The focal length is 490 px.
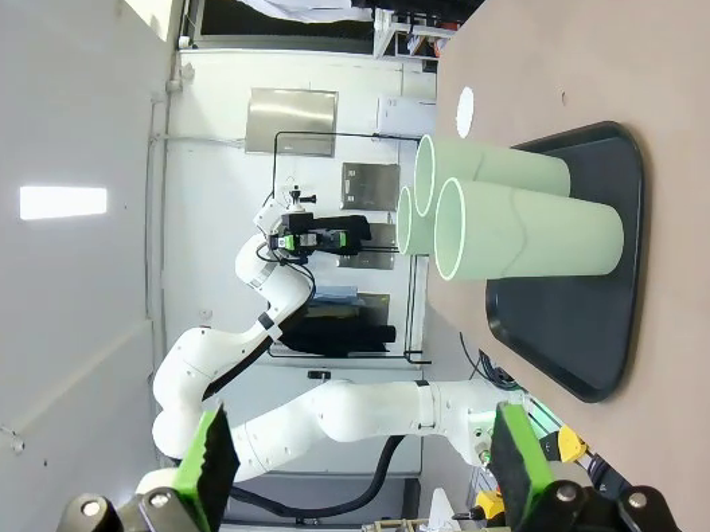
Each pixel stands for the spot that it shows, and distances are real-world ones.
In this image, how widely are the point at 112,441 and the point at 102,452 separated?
6.90 inches

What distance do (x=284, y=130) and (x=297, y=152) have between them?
0.792 feet

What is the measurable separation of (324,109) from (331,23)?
3.034 feet

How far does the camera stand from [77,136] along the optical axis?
2.64 metres

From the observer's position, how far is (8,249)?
2023mm

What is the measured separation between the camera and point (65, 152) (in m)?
2.51

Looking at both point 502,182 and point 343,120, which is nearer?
point 502,182

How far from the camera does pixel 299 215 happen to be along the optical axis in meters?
0.95

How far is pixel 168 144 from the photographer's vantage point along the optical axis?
424.1 centimetres

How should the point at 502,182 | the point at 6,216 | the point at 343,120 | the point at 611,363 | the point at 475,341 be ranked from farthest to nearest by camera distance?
1. the point at 343,120
2. the point at 6,216
3. the point at 475,341
4. the point at 502,182
5. the point at 611,363

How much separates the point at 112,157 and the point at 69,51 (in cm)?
97.4

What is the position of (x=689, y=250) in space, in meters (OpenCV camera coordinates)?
(0.249, -0.013, 0.305)

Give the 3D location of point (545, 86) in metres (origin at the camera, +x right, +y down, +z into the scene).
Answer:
(0.233, -0.222, 0.543)

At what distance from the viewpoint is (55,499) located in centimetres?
232.0

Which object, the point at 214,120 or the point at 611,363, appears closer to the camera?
the point at 611,363

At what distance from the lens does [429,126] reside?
4.17 m

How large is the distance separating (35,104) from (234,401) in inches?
114.12

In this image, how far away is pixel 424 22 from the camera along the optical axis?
8.967 ft

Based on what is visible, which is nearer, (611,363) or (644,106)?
(644,106)

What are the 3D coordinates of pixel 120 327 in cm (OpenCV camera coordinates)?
(-183.7, 47.0, 350.3)

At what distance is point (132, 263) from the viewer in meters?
3.71

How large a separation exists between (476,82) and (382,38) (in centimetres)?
258.1

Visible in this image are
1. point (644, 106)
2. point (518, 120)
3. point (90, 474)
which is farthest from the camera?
point (90, 474)
